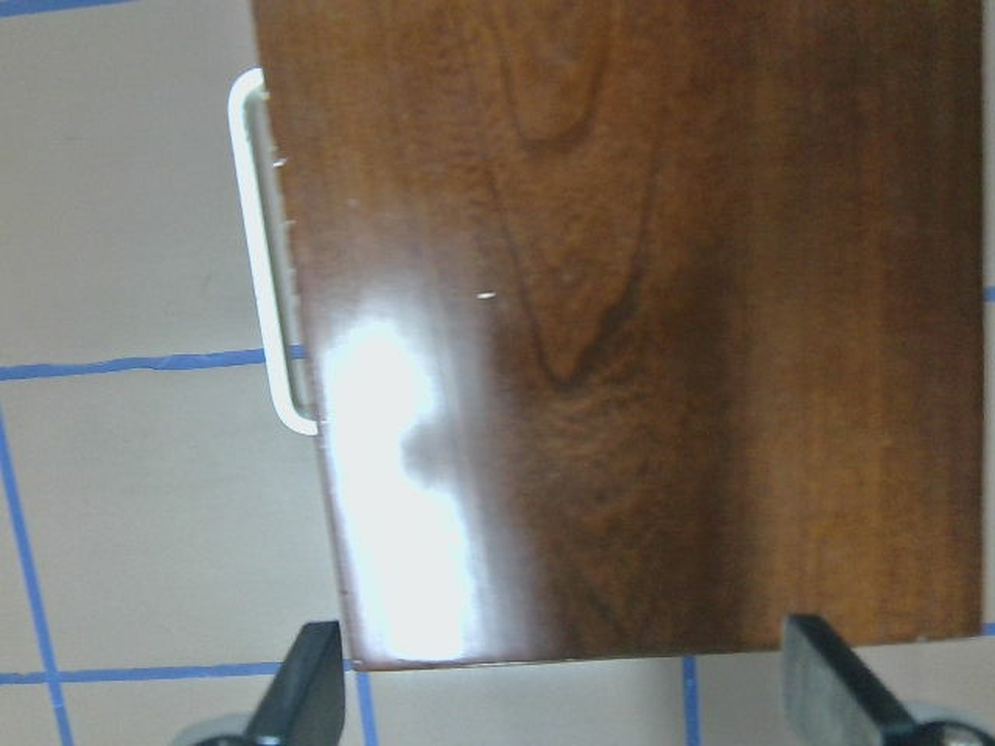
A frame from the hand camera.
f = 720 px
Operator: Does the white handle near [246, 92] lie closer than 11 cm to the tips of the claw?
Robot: Nope
